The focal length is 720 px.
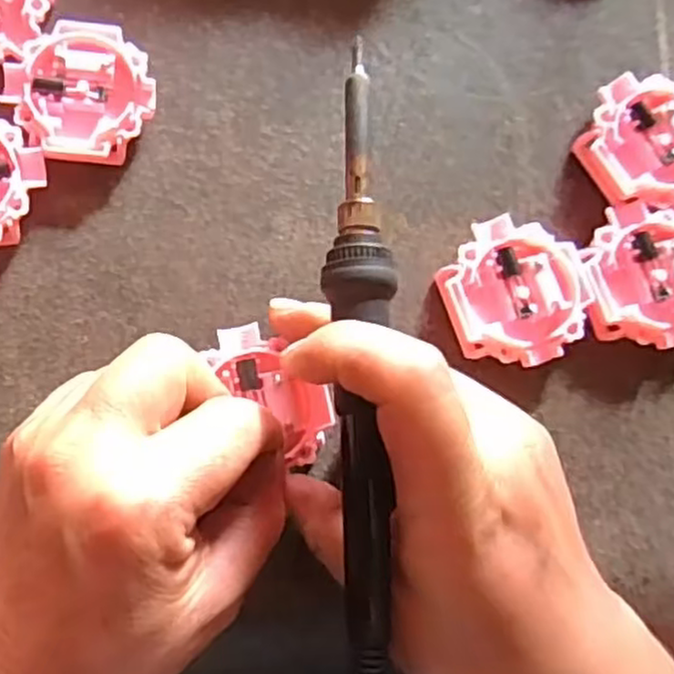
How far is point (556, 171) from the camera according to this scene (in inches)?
12.44

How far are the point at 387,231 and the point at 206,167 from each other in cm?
7.5

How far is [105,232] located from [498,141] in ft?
0.532

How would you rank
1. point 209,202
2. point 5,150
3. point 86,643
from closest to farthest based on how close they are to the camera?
1. point 86,643
2. point 5,150
3. point 209,202

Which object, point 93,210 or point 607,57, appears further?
point 607,57

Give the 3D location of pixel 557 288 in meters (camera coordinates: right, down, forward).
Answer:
(0.077, -0.018, 0.289)

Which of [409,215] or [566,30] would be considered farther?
[566,30]

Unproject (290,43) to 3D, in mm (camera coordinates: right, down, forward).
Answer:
(-22, -118, 295)

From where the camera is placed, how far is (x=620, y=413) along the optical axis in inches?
11.84

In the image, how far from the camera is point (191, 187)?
274mm

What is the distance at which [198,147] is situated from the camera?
27.7cm

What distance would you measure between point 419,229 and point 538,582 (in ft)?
0.462

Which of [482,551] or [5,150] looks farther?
[5,150]

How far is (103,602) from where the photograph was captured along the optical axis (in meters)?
0.176

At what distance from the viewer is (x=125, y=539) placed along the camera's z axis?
173 mm

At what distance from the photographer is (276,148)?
0.286 meters

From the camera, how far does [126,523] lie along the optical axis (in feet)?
0.567

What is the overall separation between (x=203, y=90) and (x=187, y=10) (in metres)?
0.036

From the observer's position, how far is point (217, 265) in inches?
10.65

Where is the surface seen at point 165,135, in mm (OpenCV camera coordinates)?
(-68, -78, 274)

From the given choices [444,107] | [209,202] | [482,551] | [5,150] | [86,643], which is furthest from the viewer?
[444,107]

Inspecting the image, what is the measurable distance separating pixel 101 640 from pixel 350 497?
8.1 centimetres

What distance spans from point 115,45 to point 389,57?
0.365 ft
